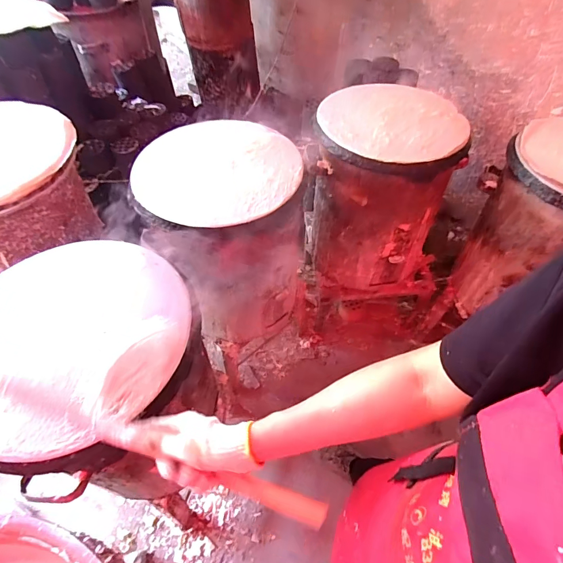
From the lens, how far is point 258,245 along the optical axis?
0.903m

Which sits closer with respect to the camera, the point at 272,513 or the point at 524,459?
the point at 524,459

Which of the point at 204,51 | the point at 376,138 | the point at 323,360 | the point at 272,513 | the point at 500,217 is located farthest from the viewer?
the point at 204,51

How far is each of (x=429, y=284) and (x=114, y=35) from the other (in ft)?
5.346

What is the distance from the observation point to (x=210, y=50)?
6.494 feet

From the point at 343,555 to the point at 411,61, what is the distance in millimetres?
1899

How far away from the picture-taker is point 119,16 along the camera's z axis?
1619mm

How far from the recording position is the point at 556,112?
142.5 centimetres

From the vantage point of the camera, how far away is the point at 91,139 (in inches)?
55.03

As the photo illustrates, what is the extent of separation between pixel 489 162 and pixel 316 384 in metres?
1.278

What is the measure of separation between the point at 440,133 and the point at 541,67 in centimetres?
86.2

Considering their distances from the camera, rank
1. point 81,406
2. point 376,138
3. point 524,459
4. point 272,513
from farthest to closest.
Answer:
point 272,513, point 376,138, point 81,406, point 524,459

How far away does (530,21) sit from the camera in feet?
4.430

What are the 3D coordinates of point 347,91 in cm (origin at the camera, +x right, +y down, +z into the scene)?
(18.7, -53.5, 105.8)

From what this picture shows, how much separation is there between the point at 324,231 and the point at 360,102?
381 millimetres

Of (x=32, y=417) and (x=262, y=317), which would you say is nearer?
(x=32, y=417)

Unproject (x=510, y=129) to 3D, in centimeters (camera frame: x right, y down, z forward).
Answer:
(96.6, -63.9, 158.4)

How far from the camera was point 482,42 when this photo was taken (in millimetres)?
1485

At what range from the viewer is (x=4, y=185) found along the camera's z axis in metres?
0.945

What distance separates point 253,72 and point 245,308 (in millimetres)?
1755

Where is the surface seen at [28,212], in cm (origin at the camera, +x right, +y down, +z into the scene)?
(-55.6, -15.1, 82.8)

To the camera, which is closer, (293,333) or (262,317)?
(262,317)

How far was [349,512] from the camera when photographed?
0.715 meters
